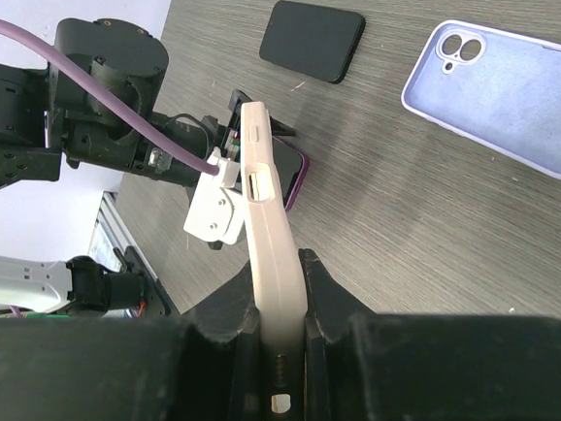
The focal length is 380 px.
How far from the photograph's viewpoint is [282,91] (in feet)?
1.476

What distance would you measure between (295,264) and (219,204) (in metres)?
0.194

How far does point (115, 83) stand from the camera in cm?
25.2

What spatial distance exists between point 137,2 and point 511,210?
0.759 meters

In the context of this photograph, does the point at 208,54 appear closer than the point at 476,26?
No

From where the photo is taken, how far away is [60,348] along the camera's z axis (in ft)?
0.107

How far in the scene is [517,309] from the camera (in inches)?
9.91

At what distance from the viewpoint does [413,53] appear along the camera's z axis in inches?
12.82

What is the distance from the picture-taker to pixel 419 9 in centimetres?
32.4

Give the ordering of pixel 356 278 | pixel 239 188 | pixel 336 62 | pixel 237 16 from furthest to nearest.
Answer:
1. pixel 237 16
2. pixel 336 62
3. pixel 356 278
4. pixel 239 188

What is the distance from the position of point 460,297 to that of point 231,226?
0.179 metres

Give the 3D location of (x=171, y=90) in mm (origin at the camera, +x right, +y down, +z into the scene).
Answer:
(-192, -211, 672)

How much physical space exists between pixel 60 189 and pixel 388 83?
75.5 cm

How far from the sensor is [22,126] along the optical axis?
27.0 cm

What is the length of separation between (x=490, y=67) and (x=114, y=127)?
28.8 centimetres

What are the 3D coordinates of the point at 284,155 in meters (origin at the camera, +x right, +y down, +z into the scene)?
(0.005, -0.062, 0.427)

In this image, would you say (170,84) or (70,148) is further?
(170,84)

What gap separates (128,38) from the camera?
26.2 centimetres

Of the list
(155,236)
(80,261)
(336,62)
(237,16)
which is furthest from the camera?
(155,236)

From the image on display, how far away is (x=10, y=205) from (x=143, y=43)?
2.296ft

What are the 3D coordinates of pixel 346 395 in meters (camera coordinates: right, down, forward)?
(0.008, 0.022, 0.044)

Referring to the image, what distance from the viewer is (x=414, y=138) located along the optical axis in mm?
319

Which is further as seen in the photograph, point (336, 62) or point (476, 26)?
point (336, 62)
